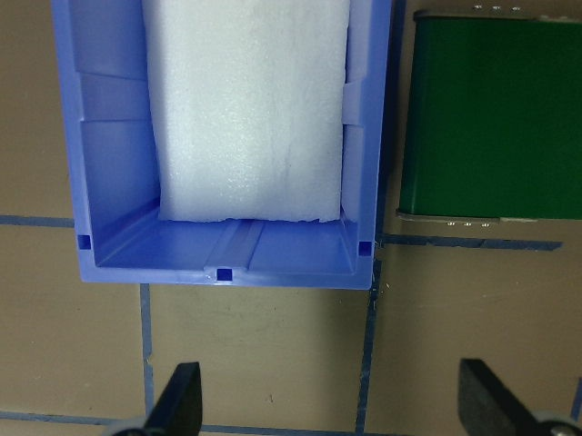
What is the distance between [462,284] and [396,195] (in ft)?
0.389

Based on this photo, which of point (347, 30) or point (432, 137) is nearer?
point (432, 137)

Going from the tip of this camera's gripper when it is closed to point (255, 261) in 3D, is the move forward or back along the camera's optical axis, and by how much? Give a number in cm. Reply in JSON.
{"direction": "forward", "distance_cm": 14.4}

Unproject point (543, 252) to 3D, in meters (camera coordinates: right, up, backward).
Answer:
(0.251, -0.033, -0.423)

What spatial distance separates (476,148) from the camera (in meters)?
0.327

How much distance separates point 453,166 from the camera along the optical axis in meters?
0.330

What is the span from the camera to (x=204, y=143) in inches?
14.47

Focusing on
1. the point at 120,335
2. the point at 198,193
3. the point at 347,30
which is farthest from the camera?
the point at 120,335

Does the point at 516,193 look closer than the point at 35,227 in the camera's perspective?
Yes

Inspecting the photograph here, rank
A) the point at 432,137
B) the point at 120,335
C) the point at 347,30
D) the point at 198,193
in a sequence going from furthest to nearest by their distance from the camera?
the point at 120,335 → the point at 198,193 → the point at 347,30 → the point at 432,137

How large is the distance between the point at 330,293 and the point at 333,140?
16.3 cm

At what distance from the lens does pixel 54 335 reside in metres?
0.458

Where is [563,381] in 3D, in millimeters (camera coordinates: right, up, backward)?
(296, -177, -460)

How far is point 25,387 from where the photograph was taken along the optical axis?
475 millimetres

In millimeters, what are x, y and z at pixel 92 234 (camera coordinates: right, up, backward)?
(-136, -10, -284)

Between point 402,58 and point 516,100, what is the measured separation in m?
0.108

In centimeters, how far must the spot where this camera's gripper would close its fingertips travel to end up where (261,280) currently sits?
13.2

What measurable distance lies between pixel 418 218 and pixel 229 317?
0.226m

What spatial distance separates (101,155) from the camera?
0.293m

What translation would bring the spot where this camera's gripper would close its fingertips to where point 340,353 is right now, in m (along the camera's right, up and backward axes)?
(0.038, -0.088, -0.295)

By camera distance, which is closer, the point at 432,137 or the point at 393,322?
the point at 432,137

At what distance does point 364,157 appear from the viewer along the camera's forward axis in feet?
0.876

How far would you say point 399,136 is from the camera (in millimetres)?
395

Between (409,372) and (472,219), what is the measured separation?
0.207m

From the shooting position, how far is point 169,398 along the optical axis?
12.1cm

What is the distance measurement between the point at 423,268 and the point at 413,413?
0.174m

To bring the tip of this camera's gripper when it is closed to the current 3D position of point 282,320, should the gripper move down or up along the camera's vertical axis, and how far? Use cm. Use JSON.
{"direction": "down", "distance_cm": 4.9}
